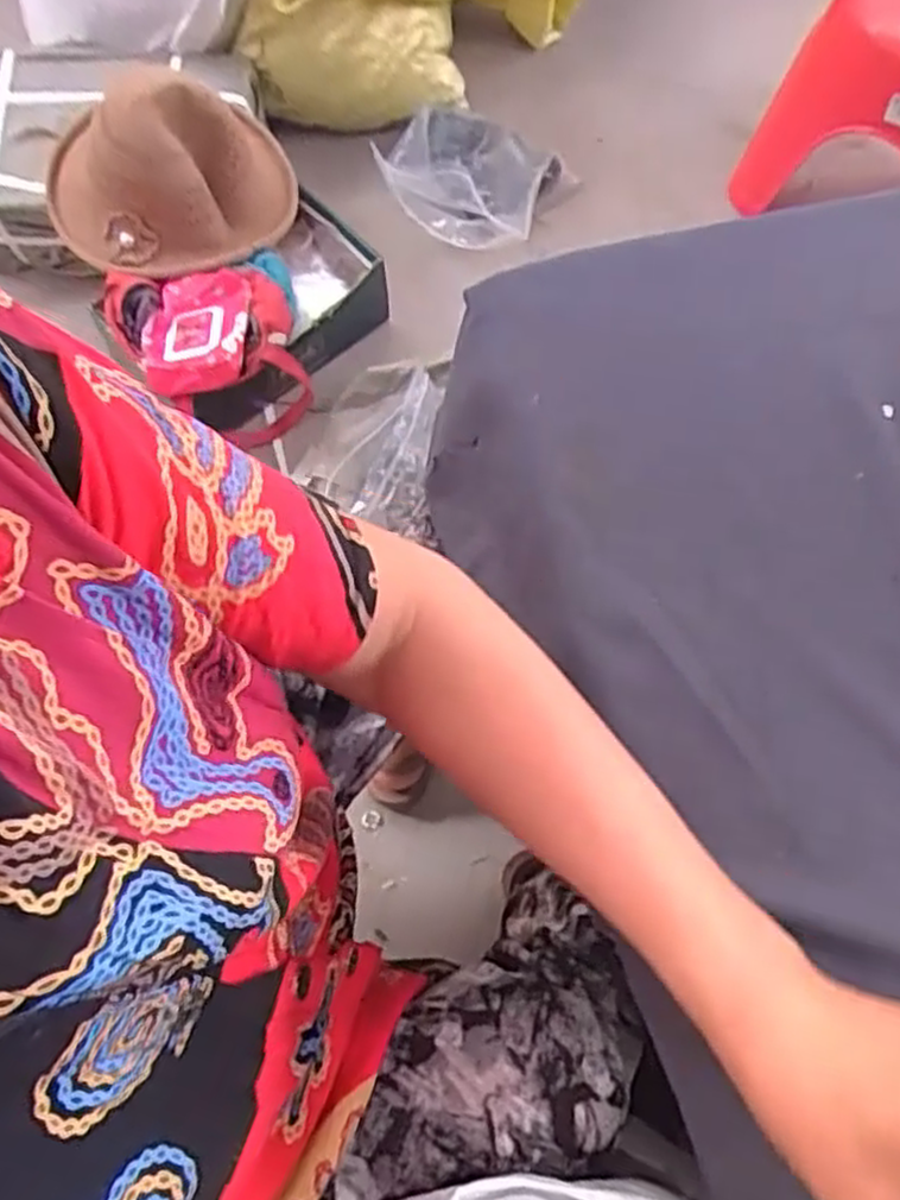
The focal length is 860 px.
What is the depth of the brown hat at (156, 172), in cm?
98.2
